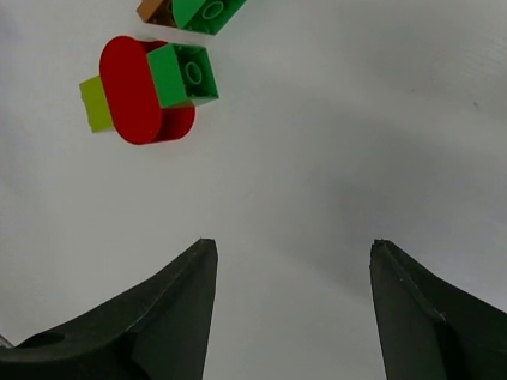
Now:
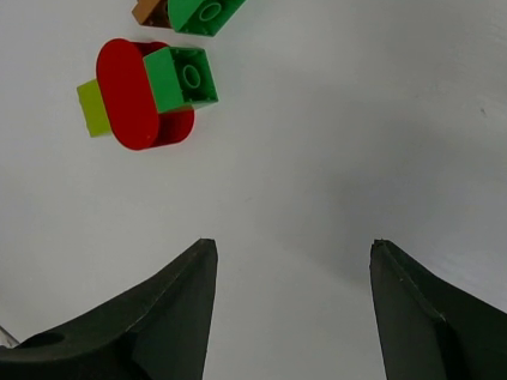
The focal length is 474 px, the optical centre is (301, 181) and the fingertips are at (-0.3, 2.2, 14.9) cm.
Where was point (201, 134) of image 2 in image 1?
[201, 131]
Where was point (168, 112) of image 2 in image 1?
[170, 107]
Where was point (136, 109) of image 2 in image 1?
[138, 104]
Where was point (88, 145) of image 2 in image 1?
[89, 142]
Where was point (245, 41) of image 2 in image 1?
[245, 41]
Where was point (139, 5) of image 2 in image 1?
[144, 3]
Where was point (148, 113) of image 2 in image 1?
[150, 107]
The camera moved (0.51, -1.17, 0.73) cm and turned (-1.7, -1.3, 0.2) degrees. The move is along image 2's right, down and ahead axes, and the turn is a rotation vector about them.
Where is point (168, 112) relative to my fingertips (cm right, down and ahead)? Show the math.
In image 1: (170, 107)
Lens distortion: small
With the camera's turn undone = (170, 107) rotated by (1.7, 1.3, -0.2) degrees = (181, 93)
Disparity in y = 93 - 112 = -19 px
Pixels from centre = 93 - 181 = -88 px
Depth = (focal length × move down - pixels from centre × move ahead) / disparity = (474 × (-1.17) - (-88) × 0.73) / (-19) = (-554.58 - (-64.24)) / (-19) = -490.34 / (-19) = 25.8 cm
Right of the camera = (x - centre x) × depth / focal length = (168 - 301) × 25.8 / 474 = -7.2 cm
Down from the camera = (y - centre y) × depth / focal length = (112 - 181) × 25.8 / 474 = -3.8 cm
From the fingertips = (right, down, depth) - fingertips = (-7.2, -3.8, 25.8) - (-0.3, 2.2, 14.9) = (-6.9, -6.0, 10.9) cm
Would the fingertips close on that exact spot? no
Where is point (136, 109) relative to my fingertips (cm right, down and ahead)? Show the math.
In image 1: (138, 104)
Lens distortion: small
With the camera's turn undone = (138, 104) rotated by (1.7, 1.3, -0.2) degrees = (149, 91)
Disparity in y = 91 - 109 = -18 px
Pixels from centre = 91 - 181 = -90 px
Depth = (focal length × move down - pixels from centre × move ahead) / disparity = (474 × (-1.17) - (-90) × 0.73) / (-18) = (-554.58 - (-65.7)) / (-18) = -488.88 / (-18) = 27.2 cm
Right of the camera = (x - centre x) × depth / focal length = (136 - 301) × 27.2 / 474 = -9.5 cm
Down from the camera = (y - centre y) × depth / focal length = (109 - 181) × 27.2 / 474 = -4.1 cm
From the fingertips = (right, down, depth) - fingertips = (-9.5, -4.1, 27.2) - (-0.3, 2.2, 14.9) = (-9.2, -6.3, 12.3) cm
Would the fingertips close on that exact spot? no
